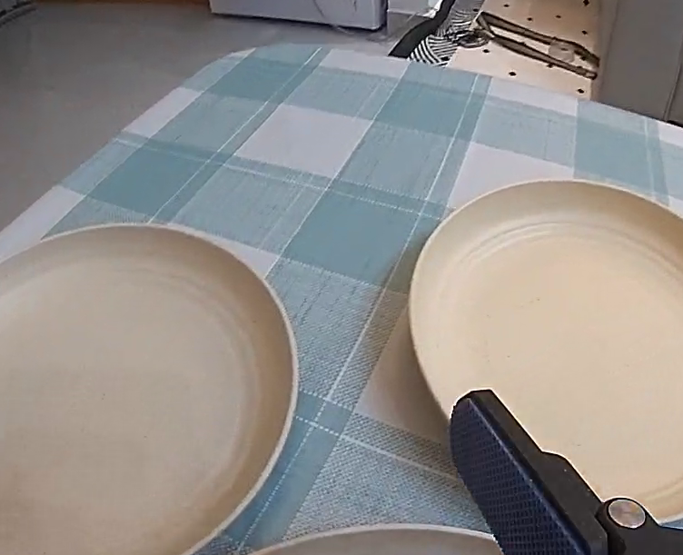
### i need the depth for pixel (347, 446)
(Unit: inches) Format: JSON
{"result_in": 8.9}

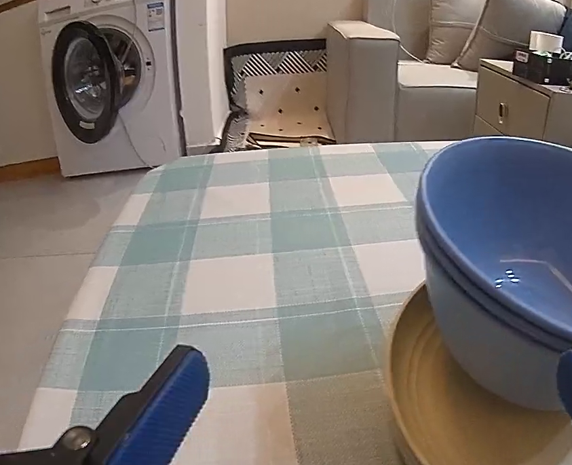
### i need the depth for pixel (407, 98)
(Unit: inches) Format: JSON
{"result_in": 54.2}

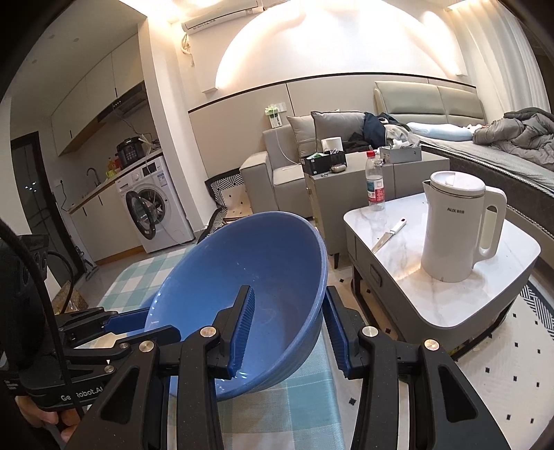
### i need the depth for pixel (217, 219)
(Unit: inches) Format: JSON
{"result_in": 81.0}

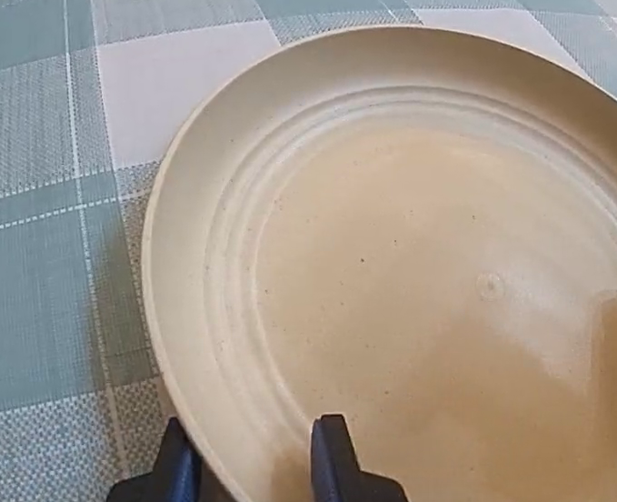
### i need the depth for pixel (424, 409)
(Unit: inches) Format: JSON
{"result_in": 5.6}

